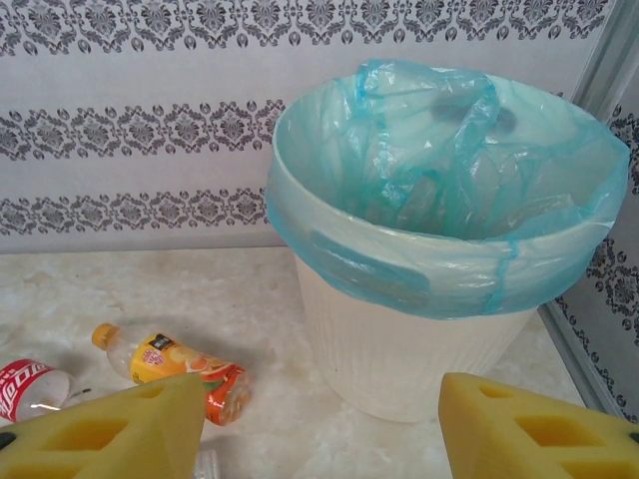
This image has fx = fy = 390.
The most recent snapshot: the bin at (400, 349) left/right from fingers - 63 mm to the right
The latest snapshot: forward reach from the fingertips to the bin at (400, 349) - 174 mm
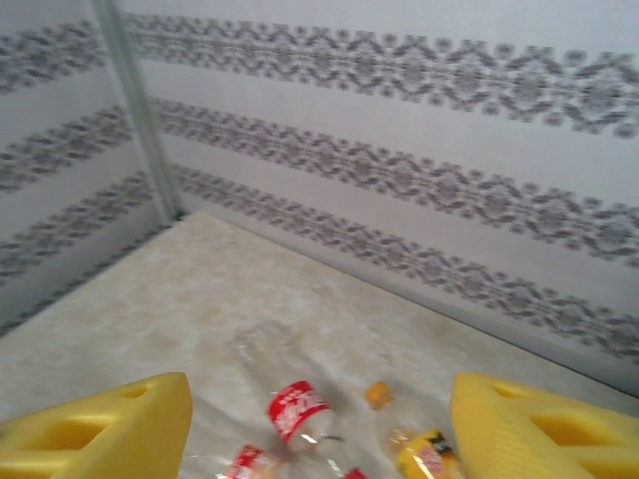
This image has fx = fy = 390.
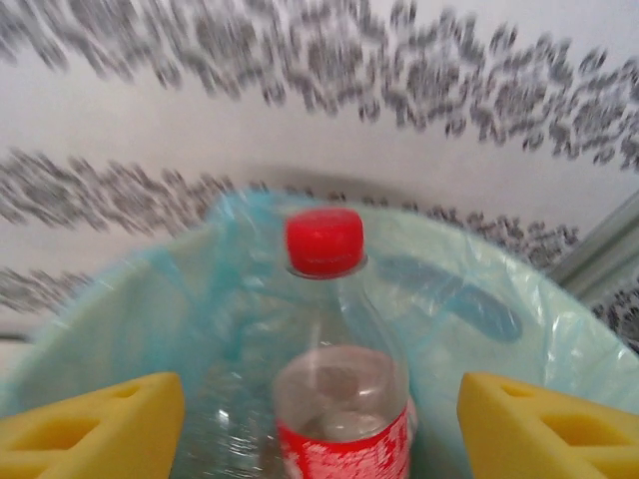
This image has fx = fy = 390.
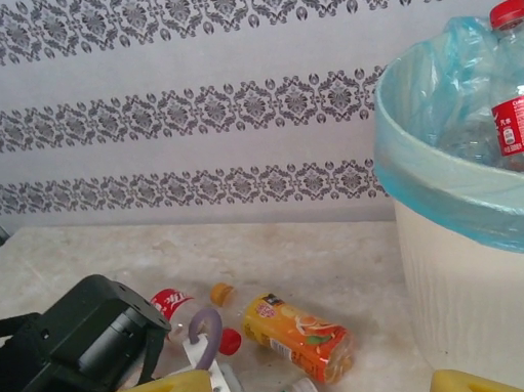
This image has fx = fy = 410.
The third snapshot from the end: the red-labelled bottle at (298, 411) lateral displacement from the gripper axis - 23 mm to the left
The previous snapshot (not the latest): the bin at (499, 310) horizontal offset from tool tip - 99 mm to the right
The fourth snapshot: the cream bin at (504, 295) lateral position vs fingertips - 127 mm to the right
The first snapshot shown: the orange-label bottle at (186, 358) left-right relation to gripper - Left
